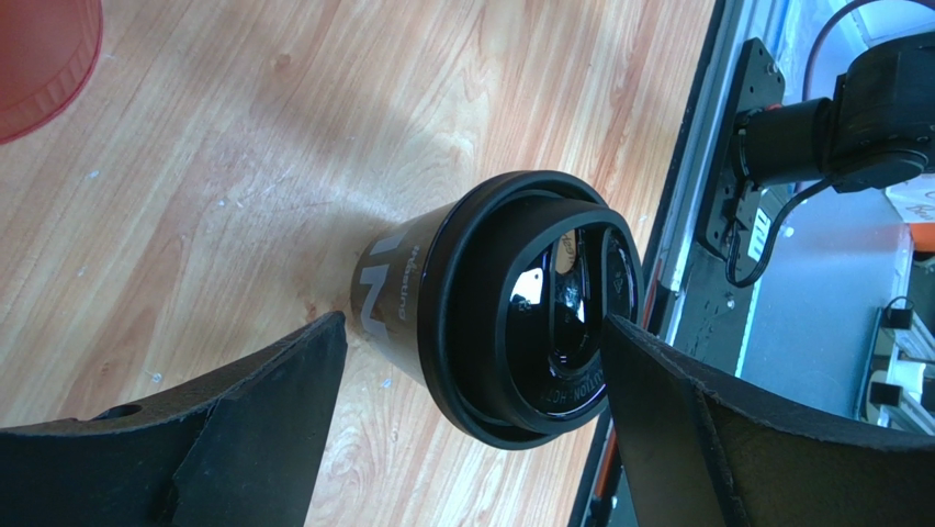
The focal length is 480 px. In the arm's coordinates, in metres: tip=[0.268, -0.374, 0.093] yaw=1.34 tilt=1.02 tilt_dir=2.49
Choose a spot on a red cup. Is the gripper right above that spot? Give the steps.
Red cup: at (49, 27)
Going straight down, the gripper lands at: (471, 326)
Offset right in the picture ≈ -0.106 m
Offset up in the picture ≈ 0.075 m
Picture right, in the arm's axes = (cos(yaw), sin(yaw)) = (cos(1.34), sin(1.34)) = (0.229, 0.973)
Picture up, in the arm's axes = (-sin(yaw), cos(yaw)) = (-0.973, 0.229)
Move = offset right × picture right + offset up × picture up = -0.106 × (0.229, 0.973) + 0.075 × (-0.973, 0.229) = (-0.097, -0.086) m
Goal = tip + move = (0.268, -0.374) + (-0.097, -0.086) = (0.171, -0.460) m
Length of the move = √((-0.097)² + (-0.086)²) = 0.130 m
Lined up (within 0.02 m)? 0.130 ≥ 0.02, so no
